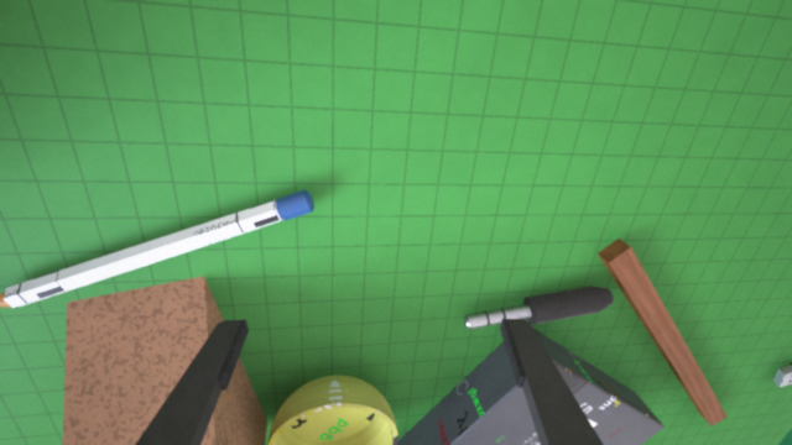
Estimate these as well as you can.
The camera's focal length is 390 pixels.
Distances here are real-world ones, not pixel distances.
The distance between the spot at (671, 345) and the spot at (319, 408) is 17.8 centimeters.
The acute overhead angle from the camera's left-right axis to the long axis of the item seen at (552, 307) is 4 deg.
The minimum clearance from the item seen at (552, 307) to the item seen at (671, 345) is 0.6 centimeters.
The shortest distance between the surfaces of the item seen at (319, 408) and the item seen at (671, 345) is 11.4 centimeters.
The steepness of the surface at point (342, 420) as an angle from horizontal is 0 deg.
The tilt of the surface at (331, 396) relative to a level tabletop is 86 deg.
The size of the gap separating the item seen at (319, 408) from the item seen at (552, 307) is 4.8 centimeters.
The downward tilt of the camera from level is 61 deg.
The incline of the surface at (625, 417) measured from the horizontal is 0 deg.
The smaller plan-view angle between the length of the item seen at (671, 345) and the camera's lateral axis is 51 deg.
